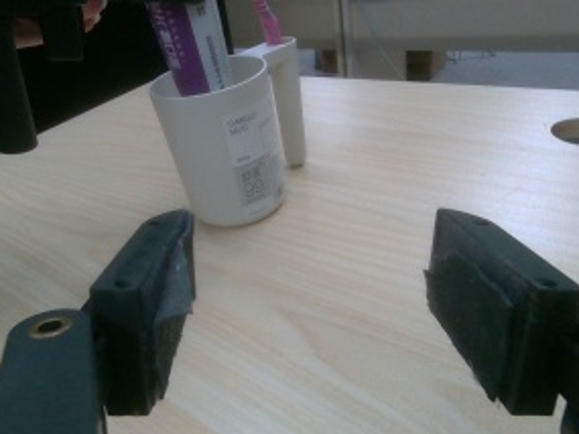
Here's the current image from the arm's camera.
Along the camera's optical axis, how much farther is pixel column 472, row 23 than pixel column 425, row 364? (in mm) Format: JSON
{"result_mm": 1264}
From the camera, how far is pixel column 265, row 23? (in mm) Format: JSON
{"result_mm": 294}
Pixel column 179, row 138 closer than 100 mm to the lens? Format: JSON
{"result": false}
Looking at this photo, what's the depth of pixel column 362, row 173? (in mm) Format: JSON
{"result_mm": 336}
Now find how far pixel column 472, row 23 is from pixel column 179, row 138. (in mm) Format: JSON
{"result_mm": 1490}
